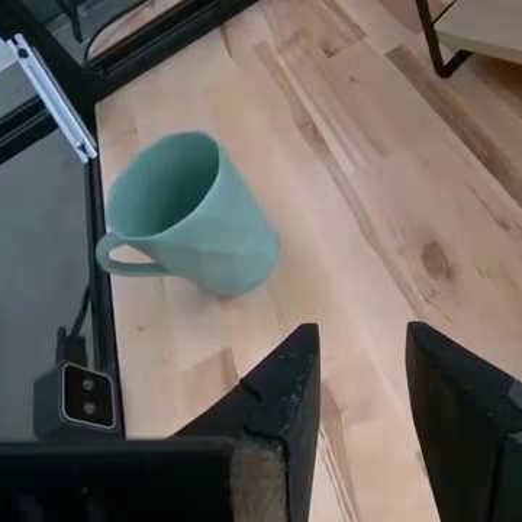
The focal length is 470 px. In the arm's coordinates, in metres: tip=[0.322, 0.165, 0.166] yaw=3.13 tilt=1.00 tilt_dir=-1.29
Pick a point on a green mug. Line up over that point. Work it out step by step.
Green mug: at (197, 218)
Spot straight below the gripper: (477, 467)
Error right in the image ≈ -0.125 m
Error up in the image ≈ 0.131 m
Image right, in the arm's axes = (cos(yaw), sin(yaw)) = (cos(3.13), sin(3.13)) = (-1.000, 0.012)
Image up, in the arm's axes = (-sin(yaw), cos(yaw)) = (-0.012, -1.000)
Move = error right × image right + error up × image up = -0.125 × (-1.000, 0.012) + 0.131 × (-0.012, -1.000) = (0.123, -0.133) m
Goal = tip + move = (0.322, 0.165) + (0.123, -0.133) = (0.445, 0.032) m
Length of the move = √(0.123² + (-0.133)²) = 0.181 m
Lined up already (within 0.02 m)? 0.181 ≥ 0.02, so no
